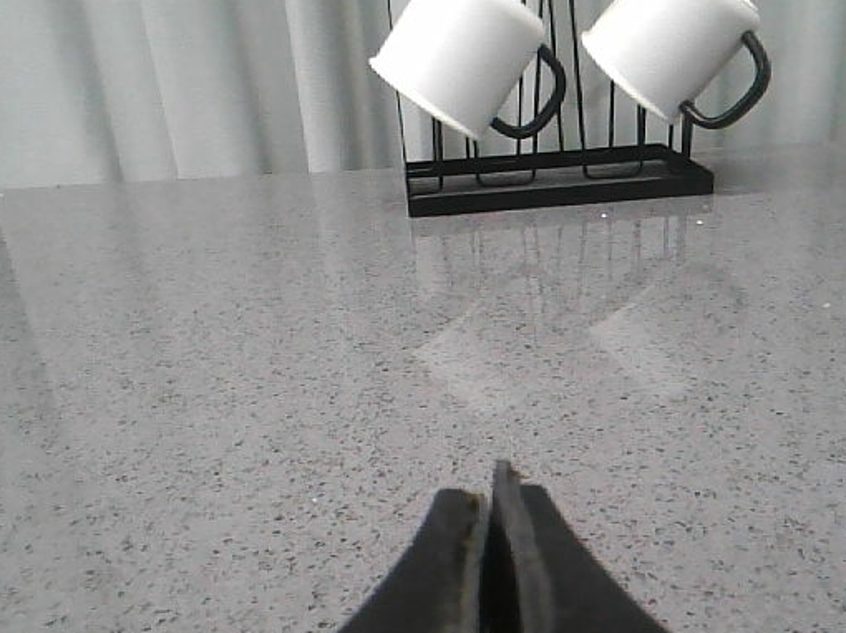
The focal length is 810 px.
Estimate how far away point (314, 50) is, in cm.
71.5
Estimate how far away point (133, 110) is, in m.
0.743
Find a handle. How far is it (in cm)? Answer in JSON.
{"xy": [755, 93], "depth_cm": 53.9}
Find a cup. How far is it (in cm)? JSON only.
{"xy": [662, 45], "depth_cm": 52.8}
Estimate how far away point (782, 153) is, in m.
0.712
